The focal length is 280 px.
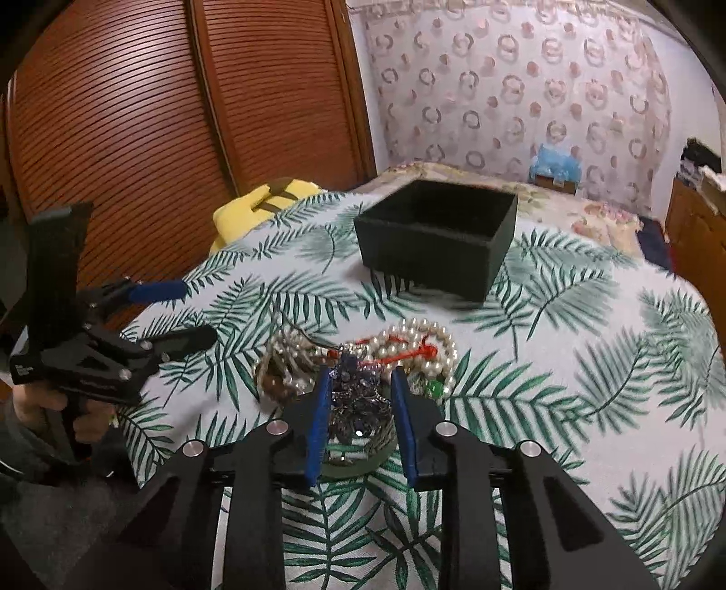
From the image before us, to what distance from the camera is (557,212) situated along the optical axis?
0.898 m

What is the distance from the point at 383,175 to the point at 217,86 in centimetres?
90.9

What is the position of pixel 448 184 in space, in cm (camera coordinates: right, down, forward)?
(9.9, -14.0, 29.1)

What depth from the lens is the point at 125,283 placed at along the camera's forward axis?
0.602 ft

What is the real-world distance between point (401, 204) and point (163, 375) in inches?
12.36

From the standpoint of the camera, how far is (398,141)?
6.707 feet

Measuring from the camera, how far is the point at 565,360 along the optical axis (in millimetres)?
162

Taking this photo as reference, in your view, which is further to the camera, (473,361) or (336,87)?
(336,87)

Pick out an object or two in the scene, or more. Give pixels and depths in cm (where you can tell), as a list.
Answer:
- slatted wooden door (136, 136)
- box (436, 241): 20.7 cm

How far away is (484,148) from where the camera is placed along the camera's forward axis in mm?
1684

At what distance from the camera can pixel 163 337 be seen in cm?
13.4

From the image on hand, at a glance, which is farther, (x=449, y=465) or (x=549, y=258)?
(x=549, y=258)

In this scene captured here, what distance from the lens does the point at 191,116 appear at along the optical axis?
625 millimetres

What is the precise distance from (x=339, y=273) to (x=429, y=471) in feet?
0.788

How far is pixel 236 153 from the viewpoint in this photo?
788 millimetres

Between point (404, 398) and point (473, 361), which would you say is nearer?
point (404, 398)

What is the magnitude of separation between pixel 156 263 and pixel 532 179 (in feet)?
6.969

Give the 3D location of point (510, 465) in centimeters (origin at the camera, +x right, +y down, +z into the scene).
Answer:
(4.3, 4.7, 6.3)
